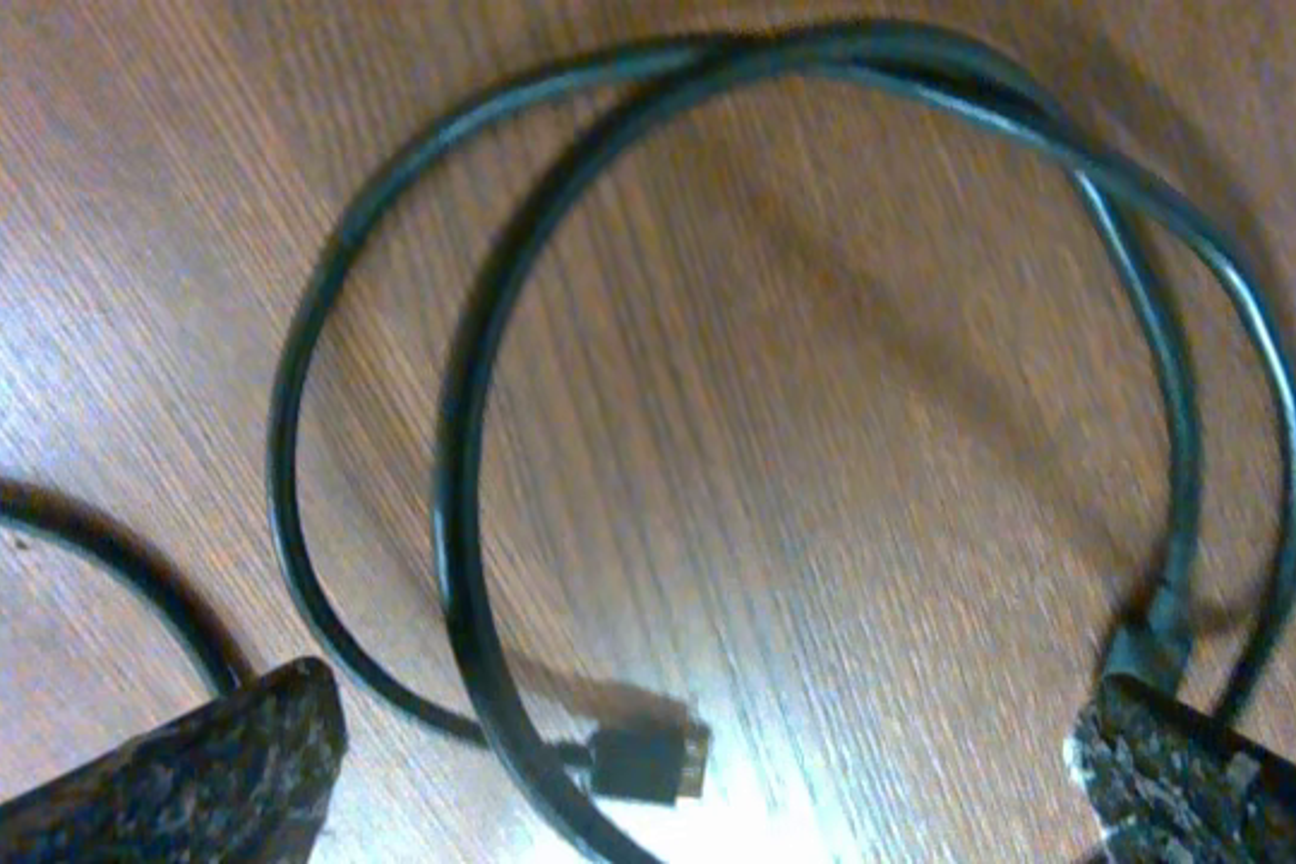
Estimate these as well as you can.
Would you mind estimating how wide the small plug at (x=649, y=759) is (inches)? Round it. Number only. 1
